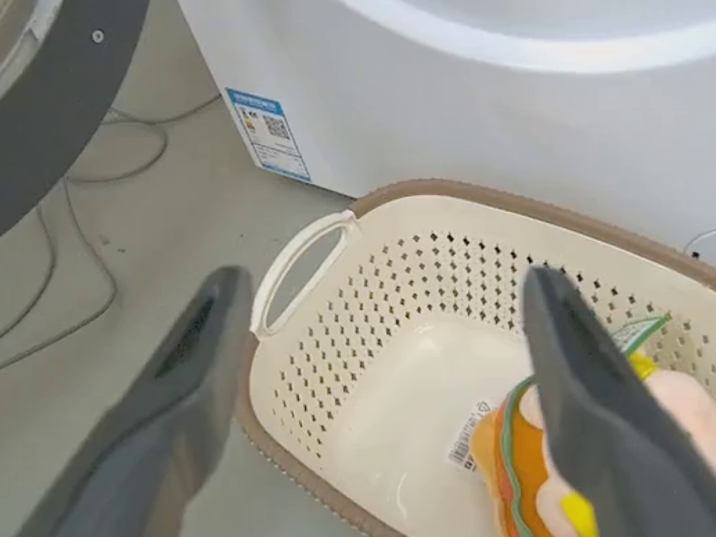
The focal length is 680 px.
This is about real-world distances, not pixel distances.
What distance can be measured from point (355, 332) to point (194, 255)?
253 mm

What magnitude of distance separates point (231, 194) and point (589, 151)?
43.3cm

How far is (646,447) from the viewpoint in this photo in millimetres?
79

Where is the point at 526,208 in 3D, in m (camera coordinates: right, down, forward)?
(0.116, -0.042, 0.465)

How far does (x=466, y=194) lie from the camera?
484 mm

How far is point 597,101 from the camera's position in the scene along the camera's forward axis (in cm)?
41.7

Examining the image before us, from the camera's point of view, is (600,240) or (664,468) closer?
(664,468)

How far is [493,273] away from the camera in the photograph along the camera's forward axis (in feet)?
1.732

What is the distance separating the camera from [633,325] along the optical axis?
0.434 metres

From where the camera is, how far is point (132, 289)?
71.0 centimetres

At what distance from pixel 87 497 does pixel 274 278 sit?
38.0 cm

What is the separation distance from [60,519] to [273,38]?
525mm

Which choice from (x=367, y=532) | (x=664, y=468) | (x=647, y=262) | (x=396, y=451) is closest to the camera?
(x=664, y=468)

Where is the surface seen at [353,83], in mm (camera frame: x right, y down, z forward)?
(-4, -147, 534)

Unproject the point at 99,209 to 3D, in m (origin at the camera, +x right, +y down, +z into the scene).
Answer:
(-0.305, -0.071, 0.804)

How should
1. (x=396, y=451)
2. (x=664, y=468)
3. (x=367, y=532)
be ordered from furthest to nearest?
(x=396, y=451) → (x=367, y=532) → (x=664, y=468)

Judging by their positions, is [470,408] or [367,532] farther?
[470,408]

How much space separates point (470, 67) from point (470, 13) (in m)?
0.035

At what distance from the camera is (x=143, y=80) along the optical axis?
951 millimetres

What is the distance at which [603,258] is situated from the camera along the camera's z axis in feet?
1.479

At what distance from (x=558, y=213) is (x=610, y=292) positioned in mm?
67

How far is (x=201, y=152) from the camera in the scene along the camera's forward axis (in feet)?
2.701

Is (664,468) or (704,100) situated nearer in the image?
(664,468)
